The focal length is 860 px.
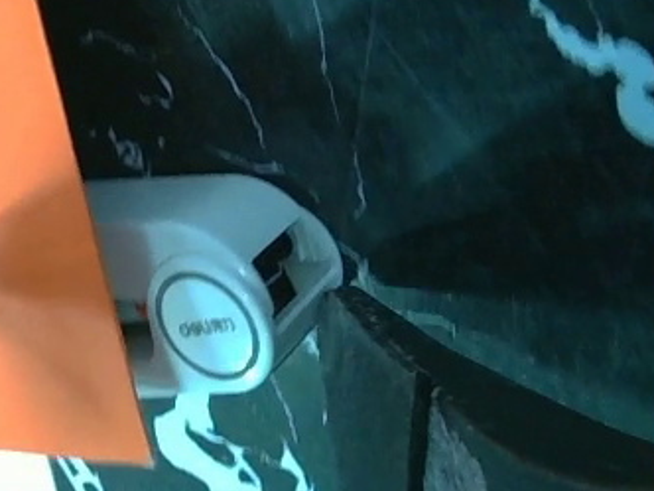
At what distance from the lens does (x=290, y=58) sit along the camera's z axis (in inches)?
5.67

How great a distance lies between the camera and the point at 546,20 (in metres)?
0.125

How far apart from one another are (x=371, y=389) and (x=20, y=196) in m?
0.067

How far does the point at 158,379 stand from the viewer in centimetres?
15.0

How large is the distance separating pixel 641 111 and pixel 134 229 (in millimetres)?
78

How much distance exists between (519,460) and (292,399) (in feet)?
0.362

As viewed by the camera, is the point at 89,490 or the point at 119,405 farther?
the point at 89,490

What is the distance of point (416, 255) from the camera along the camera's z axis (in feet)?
0.502

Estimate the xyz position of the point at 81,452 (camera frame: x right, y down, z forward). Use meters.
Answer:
(-0.045, 0.038, 0.152)

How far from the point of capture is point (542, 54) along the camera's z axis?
0.127 m

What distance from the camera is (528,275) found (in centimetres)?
14.6

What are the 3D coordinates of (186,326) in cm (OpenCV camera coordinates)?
(-2.4, 1.4, 14.3)

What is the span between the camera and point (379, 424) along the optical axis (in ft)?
0.376

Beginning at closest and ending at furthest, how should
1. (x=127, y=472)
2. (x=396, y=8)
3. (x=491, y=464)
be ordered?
(x=491, y=464), (x=396, y=8), (x=127, y=472)

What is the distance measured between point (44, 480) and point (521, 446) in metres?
0.203

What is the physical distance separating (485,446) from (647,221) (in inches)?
2.50

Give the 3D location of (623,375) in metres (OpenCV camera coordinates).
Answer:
(0.046, 0.020, 0.148)

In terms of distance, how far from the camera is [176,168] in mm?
166

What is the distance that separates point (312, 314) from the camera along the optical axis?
0.154m

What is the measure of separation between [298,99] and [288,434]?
7.9 centimetres

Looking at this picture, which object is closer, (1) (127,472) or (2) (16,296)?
(2) (16,296)

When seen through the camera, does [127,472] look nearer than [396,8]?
No

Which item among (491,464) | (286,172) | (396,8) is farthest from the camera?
(286,172)
